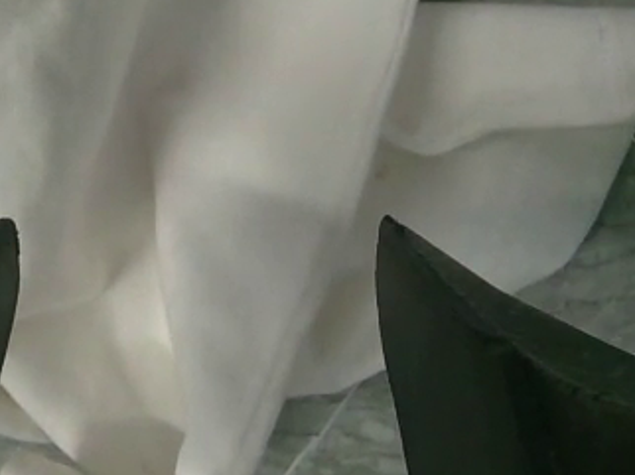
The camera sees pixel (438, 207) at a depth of 20.6 centimetres.
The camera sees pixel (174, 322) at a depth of 19.4 centimetres.
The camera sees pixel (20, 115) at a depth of 15.1 centimetres.
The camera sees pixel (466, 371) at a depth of 9.8 centimetres.
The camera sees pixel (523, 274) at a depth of 20.5 centimetres.
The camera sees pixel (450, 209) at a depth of 20.5 centimetres.
